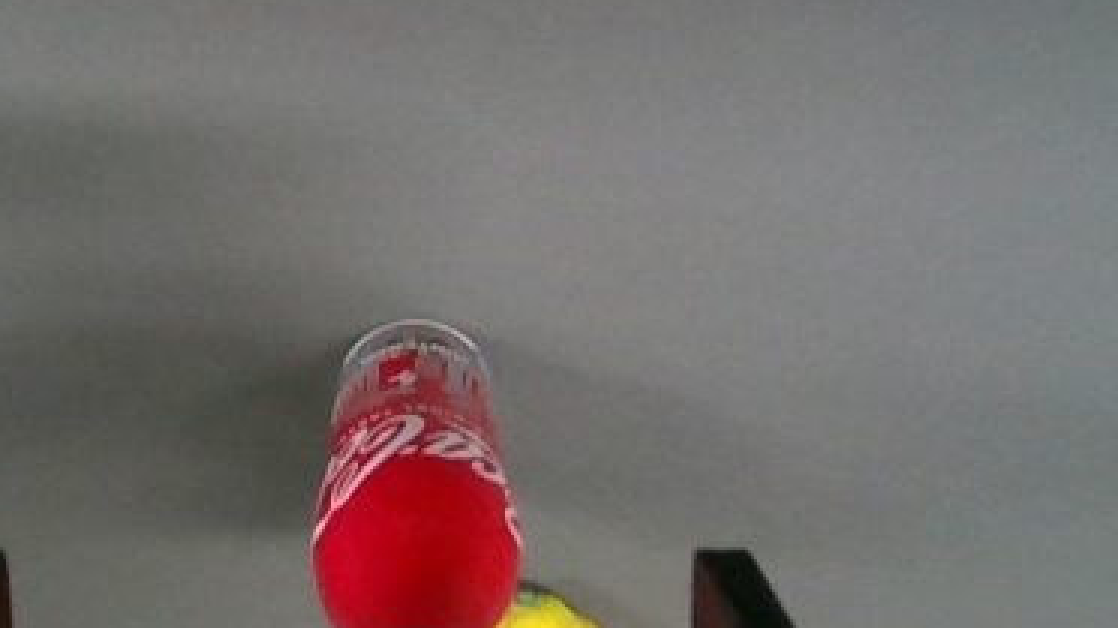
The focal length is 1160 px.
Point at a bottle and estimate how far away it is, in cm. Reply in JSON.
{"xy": [413, 542], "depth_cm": 24.0}
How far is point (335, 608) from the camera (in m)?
0.243
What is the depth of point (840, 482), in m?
0.379
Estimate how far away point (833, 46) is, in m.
0.353
